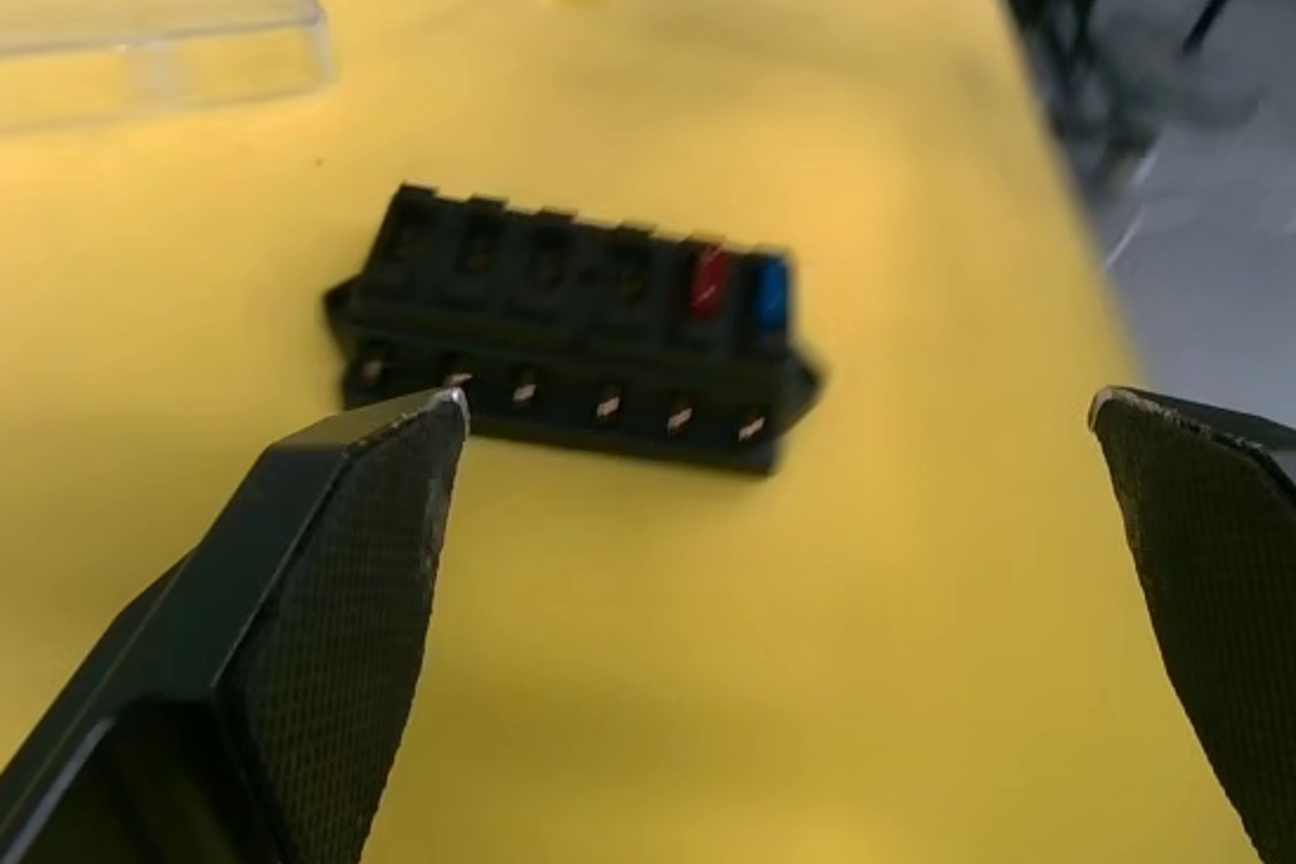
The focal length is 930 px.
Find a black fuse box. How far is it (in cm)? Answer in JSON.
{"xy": [631, 341], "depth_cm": 17.3}
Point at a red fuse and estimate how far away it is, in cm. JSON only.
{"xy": [709, 270], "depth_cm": 18.4}
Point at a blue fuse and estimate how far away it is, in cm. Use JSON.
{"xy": [773, 282], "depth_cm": 18.6}
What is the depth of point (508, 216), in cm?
18.5
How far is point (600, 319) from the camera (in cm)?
17.4
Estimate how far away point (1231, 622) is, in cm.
7.6
